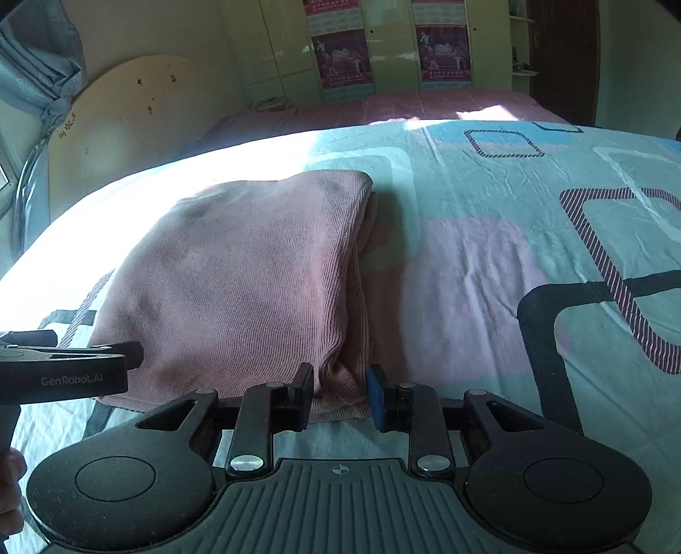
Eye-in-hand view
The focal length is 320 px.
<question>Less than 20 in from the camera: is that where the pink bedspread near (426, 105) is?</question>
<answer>No.</answer>
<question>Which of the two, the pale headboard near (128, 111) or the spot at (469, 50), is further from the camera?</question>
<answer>The spot at (469, 50).</answer>
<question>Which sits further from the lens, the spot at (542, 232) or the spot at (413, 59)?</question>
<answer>The spot at (413, 59).</answer>
